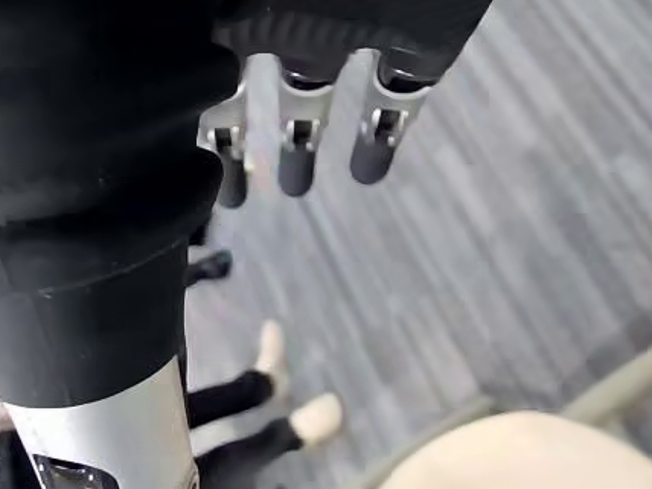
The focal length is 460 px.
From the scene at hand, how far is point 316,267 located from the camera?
1.27 metres

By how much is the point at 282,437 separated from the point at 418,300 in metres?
0.52

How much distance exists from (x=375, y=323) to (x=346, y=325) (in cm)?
12.1

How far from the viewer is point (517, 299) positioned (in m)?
0.80

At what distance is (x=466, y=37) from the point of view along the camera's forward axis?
0.307ft

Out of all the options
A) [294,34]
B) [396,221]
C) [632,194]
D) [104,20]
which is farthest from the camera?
[396,221]

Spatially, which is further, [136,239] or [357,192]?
[357,192]

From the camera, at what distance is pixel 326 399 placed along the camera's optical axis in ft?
4.05

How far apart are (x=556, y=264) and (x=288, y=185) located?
66.2cm

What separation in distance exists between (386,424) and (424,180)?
2.023 feet

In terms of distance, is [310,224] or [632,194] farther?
[310,224]

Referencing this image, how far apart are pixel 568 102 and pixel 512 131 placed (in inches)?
3.46

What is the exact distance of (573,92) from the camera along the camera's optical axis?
0.69 metres

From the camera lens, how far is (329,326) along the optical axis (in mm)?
1268

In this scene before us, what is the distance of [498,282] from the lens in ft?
2.69

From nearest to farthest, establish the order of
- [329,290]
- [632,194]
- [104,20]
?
[104,20] → [632,194] → [329,290]

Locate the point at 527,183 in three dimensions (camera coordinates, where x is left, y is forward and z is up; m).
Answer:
(-0.310, 0.757, 0.094)

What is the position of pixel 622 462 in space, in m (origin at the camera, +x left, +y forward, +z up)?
(-0.196, 0.324, -0.145)

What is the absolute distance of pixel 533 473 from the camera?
327mm

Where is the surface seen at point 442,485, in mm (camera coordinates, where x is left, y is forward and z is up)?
(-97, 397, -203)

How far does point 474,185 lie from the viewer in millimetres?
825

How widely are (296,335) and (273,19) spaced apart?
1.40 meters

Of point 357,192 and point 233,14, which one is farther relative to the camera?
point 357,192
